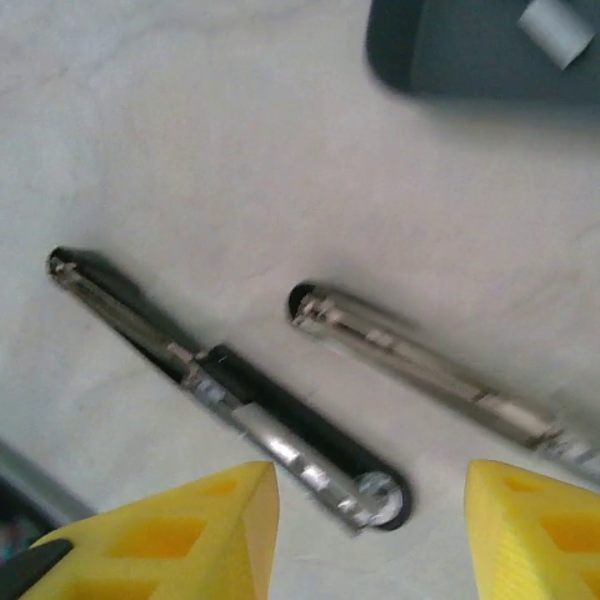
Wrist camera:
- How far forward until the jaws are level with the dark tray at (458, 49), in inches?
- Still 8.0 inches.
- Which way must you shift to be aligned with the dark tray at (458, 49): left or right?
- Confirmed: right.
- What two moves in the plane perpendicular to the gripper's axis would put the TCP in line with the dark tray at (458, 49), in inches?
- You'd move 1.8 inches right and 3.1 inches up.
